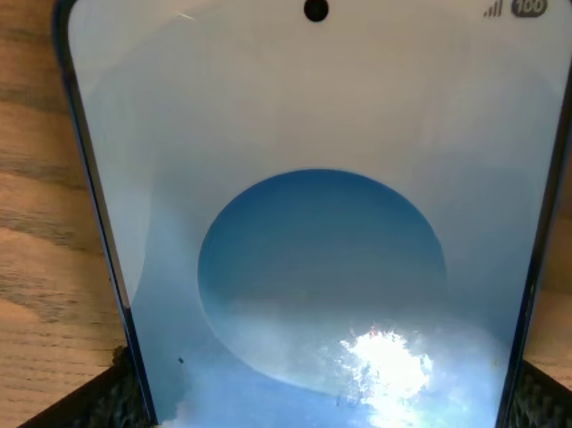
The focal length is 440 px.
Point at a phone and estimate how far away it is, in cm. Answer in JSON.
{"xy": [326, 131], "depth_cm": 6.4}
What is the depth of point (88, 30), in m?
0.06
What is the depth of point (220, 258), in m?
0.07
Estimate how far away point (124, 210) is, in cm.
7.1
